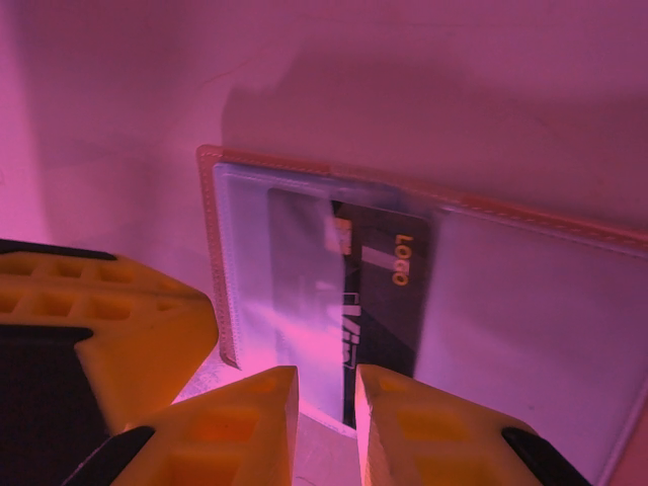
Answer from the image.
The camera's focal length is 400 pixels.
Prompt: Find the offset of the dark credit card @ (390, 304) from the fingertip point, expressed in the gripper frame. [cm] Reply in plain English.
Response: To bring the fingertips to the dark credit card @ (390, 304), the gripper must move 1.8 cm right, 0.4 cm up and 2.7 cm forward.

